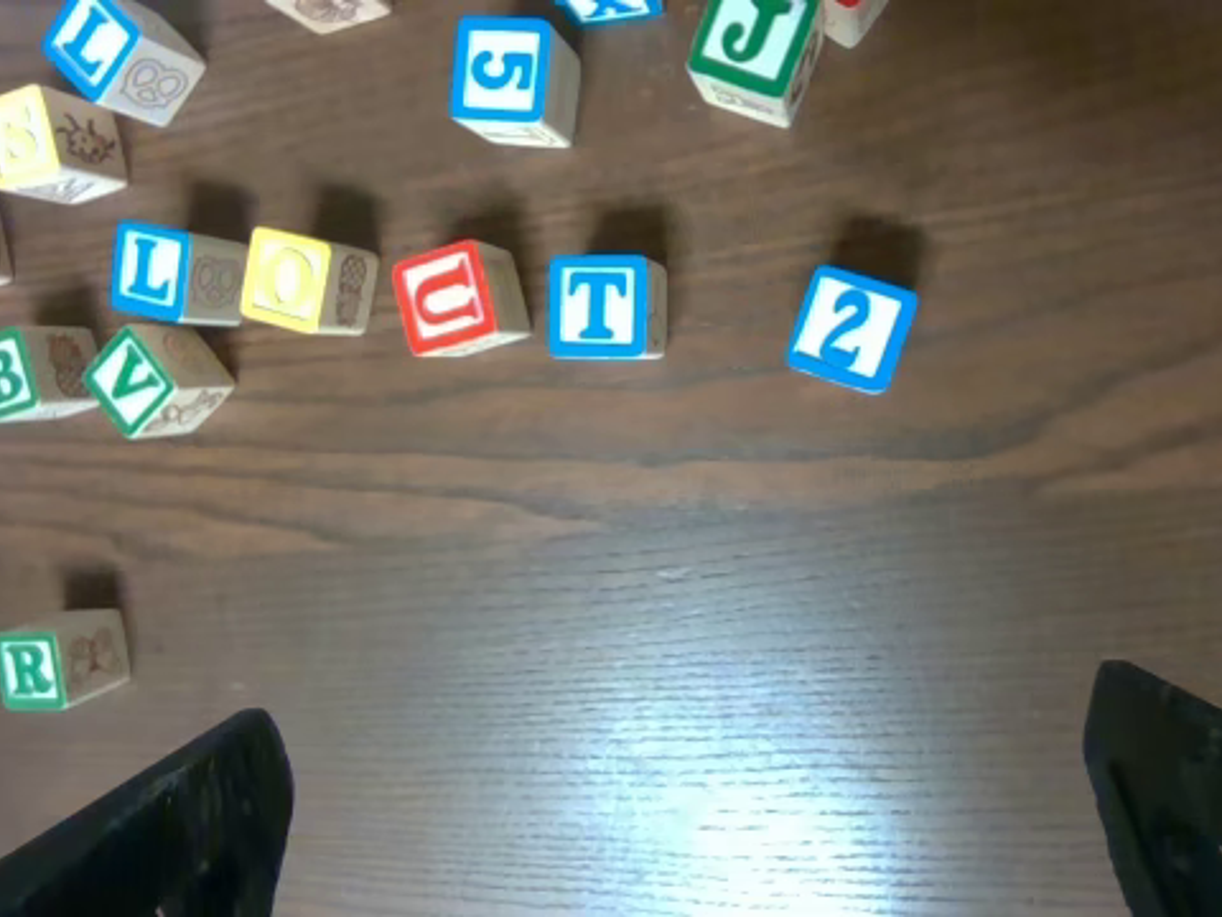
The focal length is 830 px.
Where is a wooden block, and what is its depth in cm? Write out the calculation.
Position in the image: (59, 653)
Edges: (55, 614), (70, 707)
Apparent size = sqrt((70 - 55)^2 + (707 - 614)^2) = 94 px
Real size: about 3.6 cm
Depth = focal length * real size / apparent size = 830 * 3.6 / 94 = 31.8 cm
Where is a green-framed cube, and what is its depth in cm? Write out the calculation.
Position in the image: (24, 365)
Edges: (25, 326), (29, 418)
Apparent size = sqrt((29 - 25)^2 + (418 - 326)^2) = 92 px
Real size: about 3.3 cm
Depth = focal length * real size / apparent size = 830 * 3.3 / 92 = 29.8 cm
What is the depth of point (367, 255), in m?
0.286
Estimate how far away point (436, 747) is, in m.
0.310
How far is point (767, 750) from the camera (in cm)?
28.2
